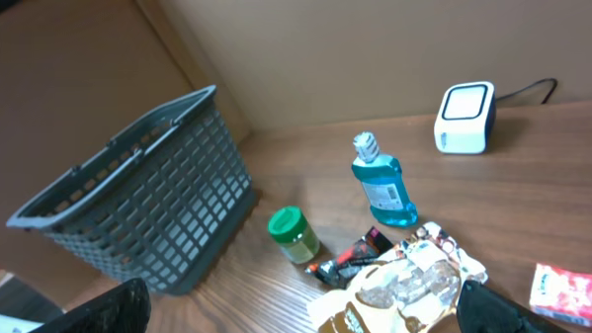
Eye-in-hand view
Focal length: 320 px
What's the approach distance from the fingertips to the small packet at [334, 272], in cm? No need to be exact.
Around 31cm forward.
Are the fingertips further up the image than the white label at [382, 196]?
No.
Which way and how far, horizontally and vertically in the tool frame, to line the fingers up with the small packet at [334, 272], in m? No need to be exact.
The gripper should go 0.04m right and 0.26m down.
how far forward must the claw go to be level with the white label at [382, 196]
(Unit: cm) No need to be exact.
The white label at [382, 196]: 38cm.
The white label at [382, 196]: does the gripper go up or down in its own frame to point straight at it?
It's down.
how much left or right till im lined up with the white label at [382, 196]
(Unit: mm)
Around 122mm right.
